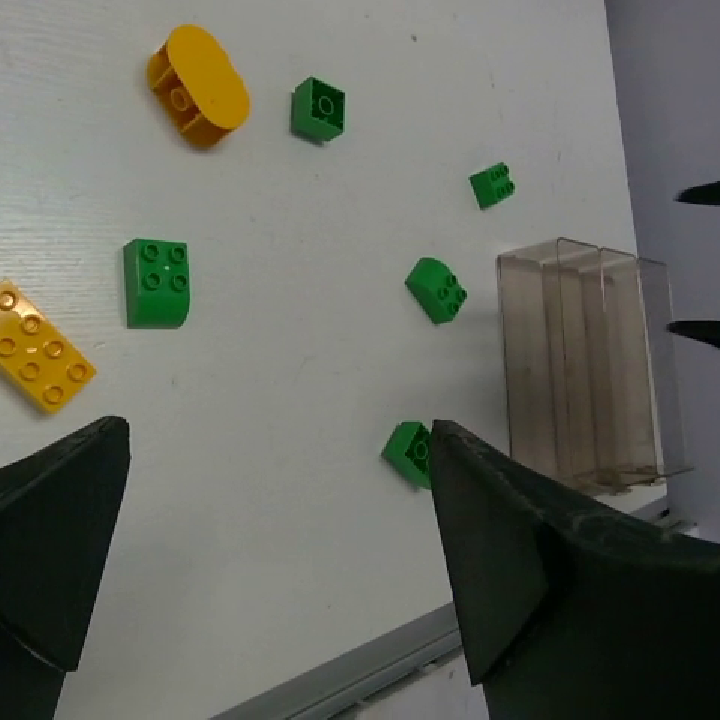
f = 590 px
Would nudging the yellow brick at pixel 0,323 a little to the left in the camera's view make the gap between the yellow brick at pixel 0,323 and the gripper larger or smaller?
=> larger
Would a small leftward shift of the gripper, as seen by the wrist camera, take it away from or toward the rounded yellow lego at pixel 194,78?
=> toward
Would the green brick at pixel 317,101 need a longer hook than the yellow brick at pixel 0,323 to pull it in to the camera?
=> yes
Would cropping away the left half of this picture keep the yellow brick at pixel 0,323 in view?
=> no
Would pushing the green lego at pixel 156,263 away from the green brick at pixel 317,101 send it rightward in this image?
=> no
The arm sets a ruler down so it separates the green lego at pixel 156,263 from the green brick at pixel 317,101. Which side of the ruler is the green lego at pixel 156,263 on in the image, left or right?
=> left
